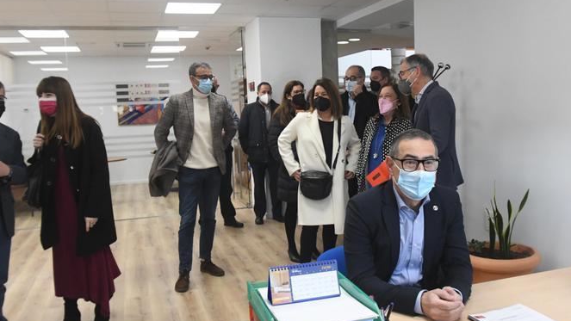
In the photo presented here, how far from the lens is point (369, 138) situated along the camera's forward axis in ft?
14.0

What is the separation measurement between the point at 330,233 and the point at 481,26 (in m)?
2.10

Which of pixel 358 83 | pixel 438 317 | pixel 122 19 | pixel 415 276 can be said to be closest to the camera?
pixel 438 317

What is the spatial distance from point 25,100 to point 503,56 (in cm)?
519

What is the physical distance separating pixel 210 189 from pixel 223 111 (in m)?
0.63

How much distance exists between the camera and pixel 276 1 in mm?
6137

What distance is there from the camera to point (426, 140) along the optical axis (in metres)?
2.03

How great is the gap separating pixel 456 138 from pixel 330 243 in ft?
4.86

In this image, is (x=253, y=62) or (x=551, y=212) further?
(x=253, y=62)

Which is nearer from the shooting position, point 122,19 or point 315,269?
point 315,269

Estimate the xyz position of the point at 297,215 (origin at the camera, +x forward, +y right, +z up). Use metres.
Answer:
(4.74, 0.11, -0.49)

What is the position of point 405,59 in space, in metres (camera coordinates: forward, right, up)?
(4.01, 0.89, 0.74)

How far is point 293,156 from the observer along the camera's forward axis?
449 cm

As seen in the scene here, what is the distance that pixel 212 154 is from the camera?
4.31m

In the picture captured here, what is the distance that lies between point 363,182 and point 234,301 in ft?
4.47

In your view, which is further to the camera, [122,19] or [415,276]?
[122,19]

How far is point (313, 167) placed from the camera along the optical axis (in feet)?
14.1

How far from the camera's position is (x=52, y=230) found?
10.6 feet

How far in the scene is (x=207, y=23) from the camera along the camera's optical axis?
7417 mm

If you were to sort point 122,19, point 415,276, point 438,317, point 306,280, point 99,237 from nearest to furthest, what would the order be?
point 306,280 → point 438,317 → point 415,276 → point 99,237 → point 122,19

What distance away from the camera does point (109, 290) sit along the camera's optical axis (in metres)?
3.46

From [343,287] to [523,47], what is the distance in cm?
317

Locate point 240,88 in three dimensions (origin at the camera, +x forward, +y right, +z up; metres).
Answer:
(8.58, -0.67, 1.11)
